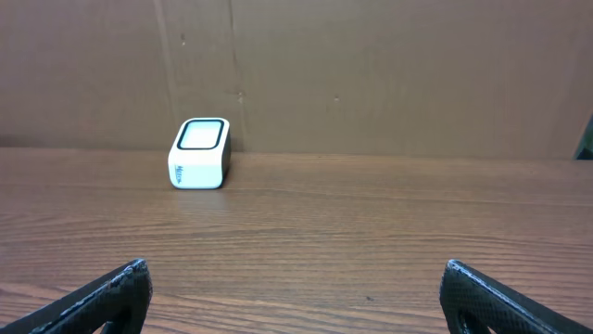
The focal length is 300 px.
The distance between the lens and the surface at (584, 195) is 47.3cm.
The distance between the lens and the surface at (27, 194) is 50.4cm.
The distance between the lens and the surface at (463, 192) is 48.7cm.
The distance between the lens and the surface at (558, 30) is 50.0cm.
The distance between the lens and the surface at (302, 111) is 60.4cm.
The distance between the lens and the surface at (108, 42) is 58.4cm.
